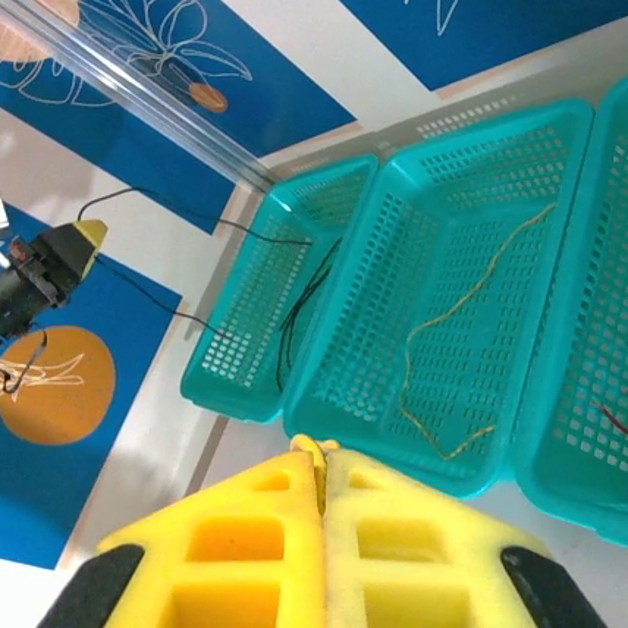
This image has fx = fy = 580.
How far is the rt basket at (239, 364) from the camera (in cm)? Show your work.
True size ≈ 35.1 cm
Edges: (224, 413), (321, 167)
Size in the image = √((321 - 224)² + (413 - 167)²) = 264 px
Depth = focal length × true size / size in the image = 580 × 35.1 / 264 = 77.1 cm
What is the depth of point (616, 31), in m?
0.480
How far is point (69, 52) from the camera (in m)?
0.789
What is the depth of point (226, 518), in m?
0.072
